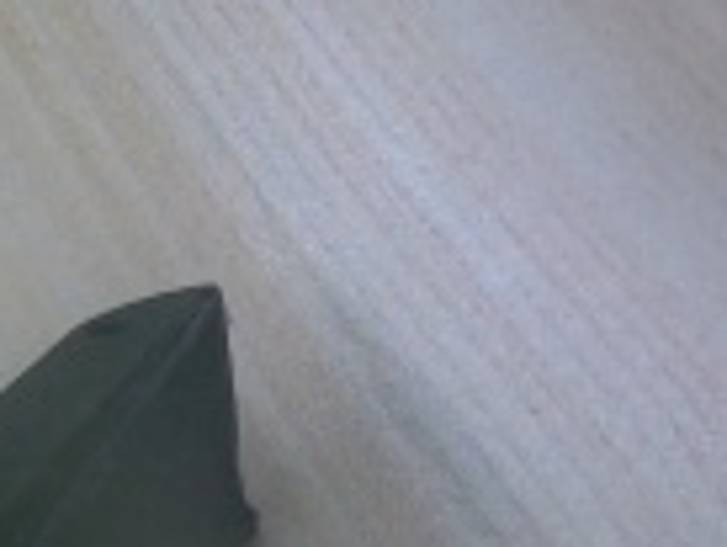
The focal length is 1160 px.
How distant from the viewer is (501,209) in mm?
115

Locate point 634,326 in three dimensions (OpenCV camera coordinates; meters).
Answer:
(0.026, 0.005, 0.107)

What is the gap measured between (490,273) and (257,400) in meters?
0.025

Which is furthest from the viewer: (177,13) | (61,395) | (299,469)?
(177,13)

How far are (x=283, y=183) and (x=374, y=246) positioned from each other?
12mm

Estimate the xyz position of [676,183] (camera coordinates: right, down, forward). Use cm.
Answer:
(3.1, -0.9, 11.3)

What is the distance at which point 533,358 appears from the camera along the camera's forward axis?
10.8cm

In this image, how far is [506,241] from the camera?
0.113 meters

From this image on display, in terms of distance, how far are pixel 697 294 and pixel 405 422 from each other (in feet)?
0.099

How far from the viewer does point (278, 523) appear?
0.106m

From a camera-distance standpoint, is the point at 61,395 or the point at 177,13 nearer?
the point at 61,395

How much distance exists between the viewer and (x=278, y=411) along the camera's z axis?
110 millimetres

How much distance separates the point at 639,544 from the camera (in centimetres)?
9.8

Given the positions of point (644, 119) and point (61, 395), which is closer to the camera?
point (61, 395)

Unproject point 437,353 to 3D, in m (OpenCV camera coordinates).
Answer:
(0.007, 0.008, 0.110)

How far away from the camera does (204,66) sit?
0.129 meters

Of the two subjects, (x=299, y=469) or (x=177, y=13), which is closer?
(x=299, y=469)

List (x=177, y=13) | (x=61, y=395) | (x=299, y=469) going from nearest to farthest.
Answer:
(x=61, y=395) → (x=299, y=469) → (x=177, y=13)

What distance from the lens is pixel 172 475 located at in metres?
0.081

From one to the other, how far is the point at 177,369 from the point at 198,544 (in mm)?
14

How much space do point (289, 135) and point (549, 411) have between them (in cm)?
4.0

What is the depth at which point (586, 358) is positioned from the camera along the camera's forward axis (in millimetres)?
107

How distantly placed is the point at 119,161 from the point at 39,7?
23 millimetres
